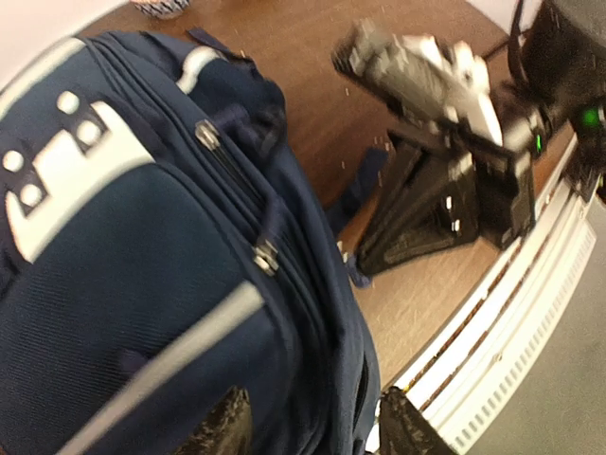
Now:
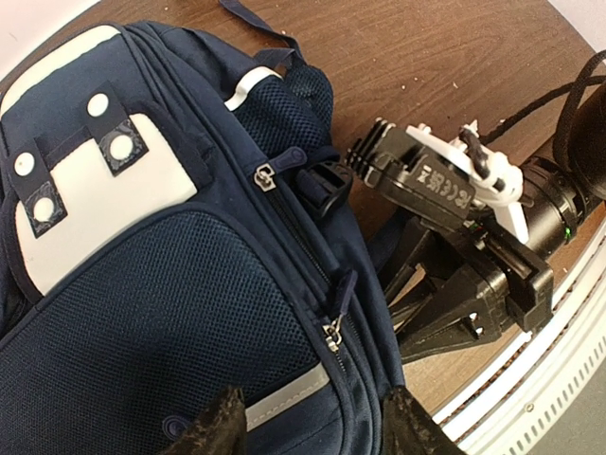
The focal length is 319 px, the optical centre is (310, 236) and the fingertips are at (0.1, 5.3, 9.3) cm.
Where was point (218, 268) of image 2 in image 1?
[164, 213]
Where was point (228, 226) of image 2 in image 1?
[173, 176]
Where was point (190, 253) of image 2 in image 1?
[142, 204]
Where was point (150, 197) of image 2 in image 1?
[112, 167]
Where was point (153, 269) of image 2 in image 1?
[113, 223]
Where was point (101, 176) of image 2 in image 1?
[76, 159]
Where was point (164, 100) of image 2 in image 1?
[122, 89]
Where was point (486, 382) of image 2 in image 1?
[445, 342]
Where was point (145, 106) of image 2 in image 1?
[103, 95]
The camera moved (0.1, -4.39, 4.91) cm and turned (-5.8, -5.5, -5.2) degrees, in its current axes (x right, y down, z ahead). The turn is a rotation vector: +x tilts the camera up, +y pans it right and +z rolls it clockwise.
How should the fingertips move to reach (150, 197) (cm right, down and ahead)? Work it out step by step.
Match in image 1: (112, 167)
Lens distortion: too large to triangulate
Estimated depth ≈ 14.8 cm
Right of the camera ≈ -8.2 cm
Down from the camera ≈ -2.0 cm
From the fingertips = (right, down, depth) - fingertips = (-8.2, -2.0, 14.8) - (0.1, 5.3, 9.3) = (-8.3, -7.3, 5.5) cm
Is that point where the fingertips would close? no
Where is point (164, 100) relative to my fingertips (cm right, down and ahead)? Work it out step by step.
Match in image 1: (122, 89)
Lens distortion: too large to triangulate
Estimated depth ≈ 16.7 cm
Right of the camera ≈ -8.8 cm
Down from the camera ≈ -8.3 cm
From the fingertips = (right, down, depth) - fingertips = (-8.8, -8.3, 16.7) - (0.1, 5.3, 9.3) = (-8.9, -13.6, 7.4) cm
Is that point where the fingertips would close? no
